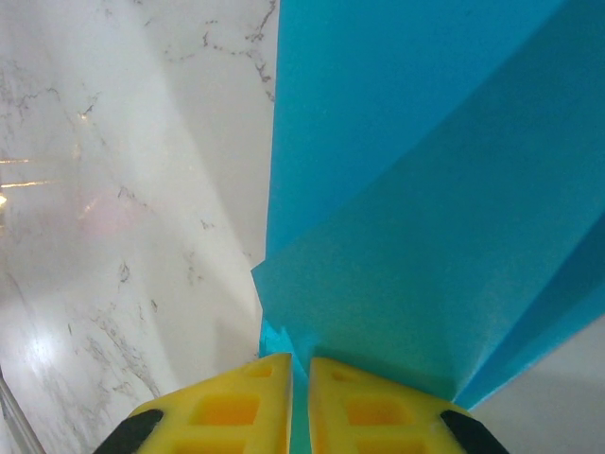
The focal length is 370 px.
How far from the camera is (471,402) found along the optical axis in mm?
67

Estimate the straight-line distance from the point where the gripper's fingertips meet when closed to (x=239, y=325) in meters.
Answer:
0.028

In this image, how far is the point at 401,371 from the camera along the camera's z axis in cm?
7.3

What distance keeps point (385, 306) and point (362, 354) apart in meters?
0.014

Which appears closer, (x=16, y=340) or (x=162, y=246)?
(x=162, y=246)

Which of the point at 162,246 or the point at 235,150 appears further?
the point at 162,246

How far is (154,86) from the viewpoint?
0.119 meters

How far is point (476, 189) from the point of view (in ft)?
0.181

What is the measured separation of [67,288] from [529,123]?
10.09 inches

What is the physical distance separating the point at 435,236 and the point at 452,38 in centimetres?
3.0

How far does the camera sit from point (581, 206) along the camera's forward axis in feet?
0.156

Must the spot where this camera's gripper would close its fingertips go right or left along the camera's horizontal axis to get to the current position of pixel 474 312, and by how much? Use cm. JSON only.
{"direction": "right", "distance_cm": 2.7}

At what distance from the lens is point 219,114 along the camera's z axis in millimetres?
100

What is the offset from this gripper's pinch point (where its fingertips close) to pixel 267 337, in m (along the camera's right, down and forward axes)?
(-0.010, -0.007, 0.008)

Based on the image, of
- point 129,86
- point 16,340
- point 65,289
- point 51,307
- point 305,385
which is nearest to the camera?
point 305,385

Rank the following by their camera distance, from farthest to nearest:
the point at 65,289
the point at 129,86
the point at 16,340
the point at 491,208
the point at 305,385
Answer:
the point at 16,340, the point at 65,289, the point at 129,86, the point at 305,385, the point at 491,208

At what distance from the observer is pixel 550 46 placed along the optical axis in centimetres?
4.6

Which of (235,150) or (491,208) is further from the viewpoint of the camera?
(235,150)

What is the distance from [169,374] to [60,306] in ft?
0.477

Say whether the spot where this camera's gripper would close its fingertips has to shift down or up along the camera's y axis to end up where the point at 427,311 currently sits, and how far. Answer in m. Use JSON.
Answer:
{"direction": "up", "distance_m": 0.022}

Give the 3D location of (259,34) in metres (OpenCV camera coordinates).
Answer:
(-0.010, -0.045, 0.085)

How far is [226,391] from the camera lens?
7.1 cm

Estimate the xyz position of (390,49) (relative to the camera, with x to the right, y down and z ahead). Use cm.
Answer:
(1.4, -2.9, 6.0)

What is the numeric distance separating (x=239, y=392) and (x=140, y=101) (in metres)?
0.103

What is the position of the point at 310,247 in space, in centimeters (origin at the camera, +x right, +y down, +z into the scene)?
(0.2, 0.4, 8.2)

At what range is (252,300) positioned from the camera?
106 mm

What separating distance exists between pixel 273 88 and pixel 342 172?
0.029m
